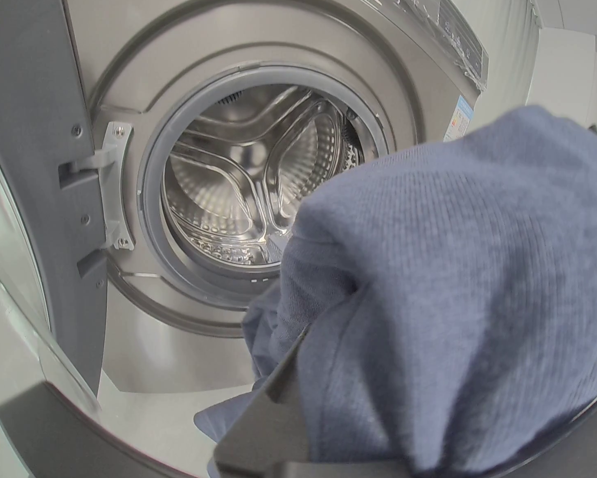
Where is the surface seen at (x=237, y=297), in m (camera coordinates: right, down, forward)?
(-0.089, 0.084, 0.303)

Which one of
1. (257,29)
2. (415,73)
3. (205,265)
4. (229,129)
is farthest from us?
(229,129)

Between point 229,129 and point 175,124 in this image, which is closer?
point 175,124

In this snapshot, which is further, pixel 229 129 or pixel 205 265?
pixel 229 129

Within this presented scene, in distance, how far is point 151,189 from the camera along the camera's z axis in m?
0.185

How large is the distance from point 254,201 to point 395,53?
446 mm

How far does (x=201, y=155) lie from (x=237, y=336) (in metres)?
0.379

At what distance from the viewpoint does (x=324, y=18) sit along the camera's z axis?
0.141 metres

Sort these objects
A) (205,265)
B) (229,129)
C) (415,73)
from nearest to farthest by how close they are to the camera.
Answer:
(415,73), (205,265), (229,129)

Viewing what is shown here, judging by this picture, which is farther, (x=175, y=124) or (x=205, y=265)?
(x=205, y=265)

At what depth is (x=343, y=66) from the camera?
0.589 feet

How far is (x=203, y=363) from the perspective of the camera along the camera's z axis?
0.353 metres

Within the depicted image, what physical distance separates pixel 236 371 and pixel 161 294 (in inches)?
10.03

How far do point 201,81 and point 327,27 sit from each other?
13.4 cm

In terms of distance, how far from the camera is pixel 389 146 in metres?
0.257

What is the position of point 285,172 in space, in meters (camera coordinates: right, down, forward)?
(-0.035, -0.168, 0.528)

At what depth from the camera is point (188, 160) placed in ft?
1.457

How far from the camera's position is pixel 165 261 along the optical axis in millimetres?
232

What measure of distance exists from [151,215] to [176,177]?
1.019 ft

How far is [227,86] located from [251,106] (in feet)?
0.997

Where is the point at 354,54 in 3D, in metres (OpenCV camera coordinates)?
(0.054, -0.199, 0.173)

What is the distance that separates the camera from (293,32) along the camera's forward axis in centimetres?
14.7

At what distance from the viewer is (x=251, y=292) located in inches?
12.72
